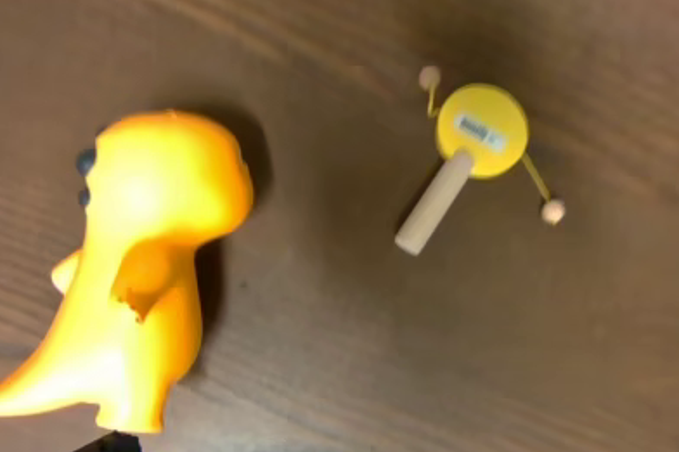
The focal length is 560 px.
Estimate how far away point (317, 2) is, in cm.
30.7
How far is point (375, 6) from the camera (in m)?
0.310
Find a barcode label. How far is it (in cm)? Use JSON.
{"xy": [470, 125], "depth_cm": 30.0}
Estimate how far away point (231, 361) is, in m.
0.284
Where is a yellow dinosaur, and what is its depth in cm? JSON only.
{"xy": [168, 200], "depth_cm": 23.1}
